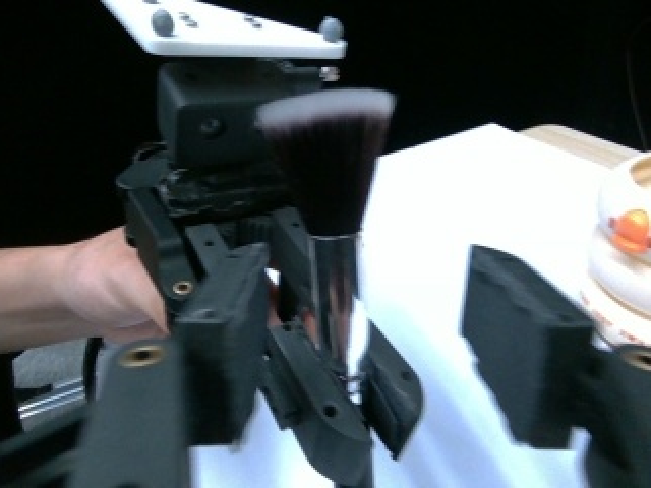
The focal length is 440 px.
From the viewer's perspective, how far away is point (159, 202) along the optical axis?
0.163m

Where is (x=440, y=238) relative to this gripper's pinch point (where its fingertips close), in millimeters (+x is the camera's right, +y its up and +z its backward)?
(93, 11, -277)

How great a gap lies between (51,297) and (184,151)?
0.480 feet

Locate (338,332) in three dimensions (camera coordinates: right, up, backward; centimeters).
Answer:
(0.3, -2.2, -11.2)

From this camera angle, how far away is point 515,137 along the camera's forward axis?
1.782 ft

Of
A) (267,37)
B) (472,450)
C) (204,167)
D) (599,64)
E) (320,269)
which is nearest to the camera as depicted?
(320,269)

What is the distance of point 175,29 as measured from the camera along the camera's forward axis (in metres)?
0.142

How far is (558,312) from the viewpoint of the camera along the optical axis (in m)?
0.070

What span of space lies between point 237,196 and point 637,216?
0.634 feet

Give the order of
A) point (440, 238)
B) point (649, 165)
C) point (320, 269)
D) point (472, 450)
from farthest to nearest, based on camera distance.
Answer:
1. point (440, 238)
2. point (649, 165)
3. point (472, 450)
4. point (320, 269)

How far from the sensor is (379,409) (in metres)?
0.114

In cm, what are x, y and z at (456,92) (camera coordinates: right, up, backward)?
(29.1, 33.7, -98.1)

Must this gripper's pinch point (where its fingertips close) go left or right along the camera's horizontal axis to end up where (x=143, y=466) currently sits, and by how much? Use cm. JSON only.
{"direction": "left", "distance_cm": 2.9}

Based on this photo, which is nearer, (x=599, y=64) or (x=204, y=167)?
(x=204, y=167)

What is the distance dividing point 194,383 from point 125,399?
0.016m

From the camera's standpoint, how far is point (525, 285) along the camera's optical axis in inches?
3.07

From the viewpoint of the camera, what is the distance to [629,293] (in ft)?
0.777

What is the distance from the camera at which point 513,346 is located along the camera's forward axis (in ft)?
0.249

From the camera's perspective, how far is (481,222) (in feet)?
1.316

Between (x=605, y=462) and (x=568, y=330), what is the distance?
1.9 centimetres

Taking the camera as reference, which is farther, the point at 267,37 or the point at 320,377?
the point at 267,37

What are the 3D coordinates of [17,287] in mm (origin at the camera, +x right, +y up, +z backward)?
(-178, -25, -252)

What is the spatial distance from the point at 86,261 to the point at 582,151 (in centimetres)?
54.9

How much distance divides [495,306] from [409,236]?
1.056 ft

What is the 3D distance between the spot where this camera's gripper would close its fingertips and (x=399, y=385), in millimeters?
32

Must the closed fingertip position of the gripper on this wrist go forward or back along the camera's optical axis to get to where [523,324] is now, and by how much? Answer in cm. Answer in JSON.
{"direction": "back", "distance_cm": 4.0}

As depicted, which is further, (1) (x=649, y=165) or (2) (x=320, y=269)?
(1) (x=649, y=165)
